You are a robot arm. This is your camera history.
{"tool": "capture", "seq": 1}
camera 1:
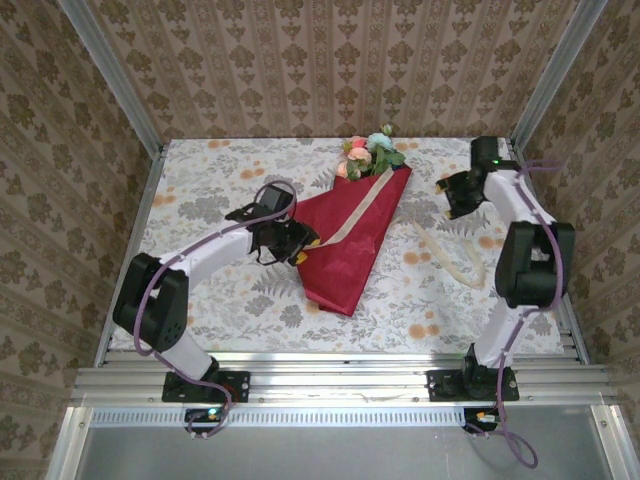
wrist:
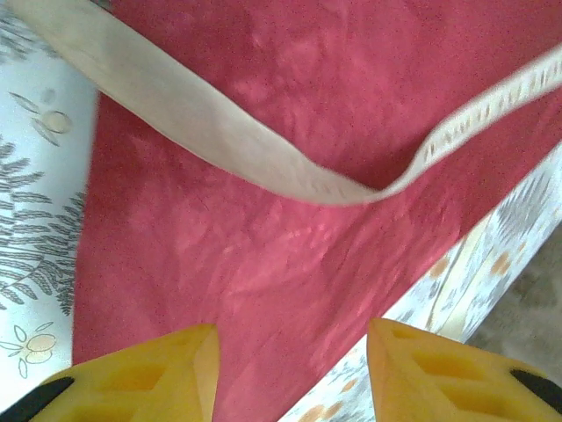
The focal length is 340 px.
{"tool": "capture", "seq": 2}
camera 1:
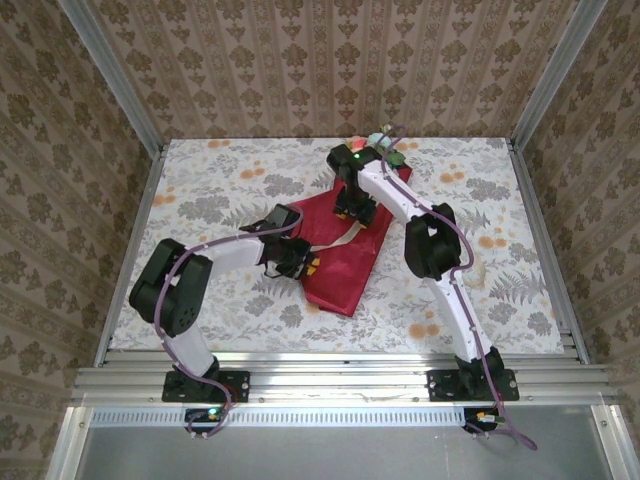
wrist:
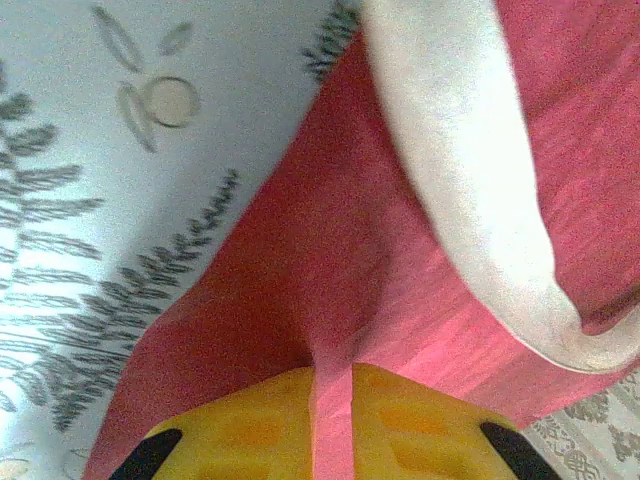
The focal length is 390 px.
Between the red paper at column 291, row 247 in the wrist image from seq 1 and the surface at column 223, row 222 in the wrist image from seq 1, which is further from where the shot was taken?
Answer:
red paper at column 291, row 247 in the wrist image from seq 1
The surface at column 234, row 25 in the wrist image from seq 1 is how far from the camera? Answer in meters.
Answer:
0.116
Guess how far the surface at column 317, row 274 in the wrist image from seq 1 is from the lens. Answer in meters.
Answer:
0.181
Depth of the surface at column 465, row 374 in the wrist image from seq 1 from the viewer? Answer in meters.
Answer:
0.069
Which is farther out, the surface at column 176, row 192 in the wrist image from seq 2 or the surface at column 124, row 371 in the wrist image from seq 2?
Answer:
surface at column 124, row 371 in the wrist image from seq 2
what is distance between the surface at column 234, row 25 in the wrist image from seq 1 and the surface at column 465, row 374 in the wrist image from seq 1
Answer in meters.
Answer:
0.120
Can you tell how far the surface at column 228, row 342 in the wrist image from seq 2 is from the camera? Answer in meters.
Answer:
0.084
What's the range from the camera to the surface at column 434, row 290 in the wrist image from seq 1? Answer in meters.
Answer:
0.385
